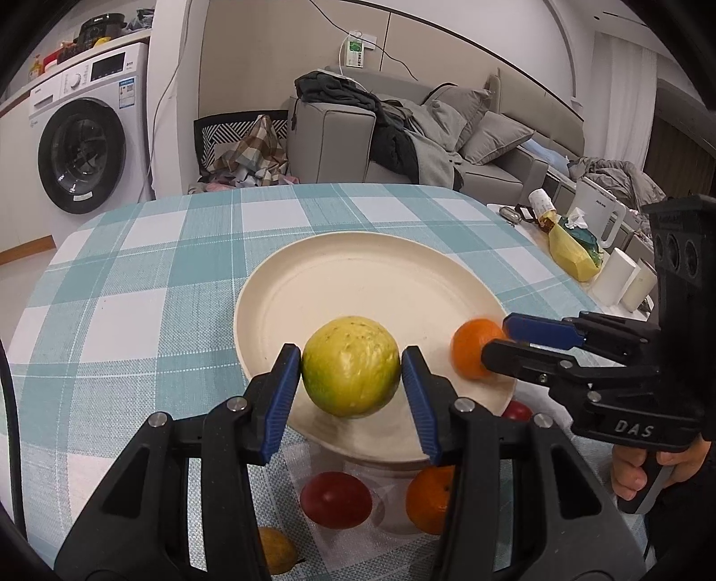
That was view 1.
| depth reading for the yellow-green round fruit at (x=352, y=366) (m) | 0.103 |
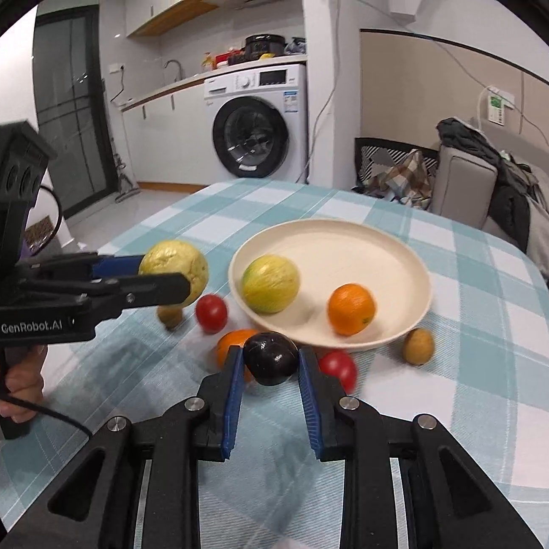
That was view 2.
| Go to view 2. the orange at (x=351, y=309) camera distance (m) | 0.183 |
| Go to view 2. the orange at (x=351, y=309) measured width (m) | 0.039 |
